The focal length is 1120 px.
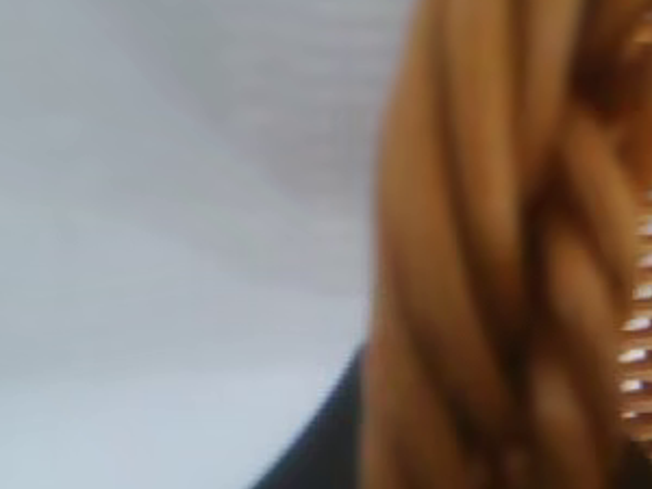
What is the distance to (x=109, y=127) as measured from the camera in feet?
0.695

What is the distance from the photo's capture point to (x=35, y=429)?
23.5 cm

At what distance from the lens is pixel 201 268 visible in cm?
22.7

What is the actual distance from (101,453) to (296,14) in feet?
0.324

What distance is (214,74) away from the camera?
211 millimetres

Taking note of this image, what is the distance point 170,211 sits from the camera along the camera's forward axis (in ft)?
0.724

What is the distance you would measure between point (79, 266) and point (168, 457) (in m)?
0.047

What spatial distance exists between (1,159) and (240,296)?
0.052m

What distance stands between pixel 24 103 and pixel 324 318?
7.2cm

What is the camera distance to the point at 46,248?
0.220 meters

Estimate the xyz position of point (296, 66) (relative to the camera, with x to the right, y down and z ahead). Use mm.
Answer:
(-5, -34, 213)

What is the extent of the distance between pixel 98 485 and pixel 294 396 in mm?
43

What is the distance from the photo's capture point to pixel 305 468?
9.2 cm

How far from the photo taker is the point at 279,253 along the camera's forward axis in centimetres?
22.8

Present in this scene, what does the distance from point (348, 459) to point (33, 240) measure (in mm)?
138

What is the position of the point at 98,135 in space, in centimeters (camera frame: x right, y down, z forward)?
(-4.1, -2.0, 21.2)

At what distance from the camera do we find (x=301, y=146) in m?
0.219

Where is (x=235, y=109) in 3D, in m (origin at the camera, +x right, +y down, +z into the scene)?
(-0.017, -0.025, 0.214)
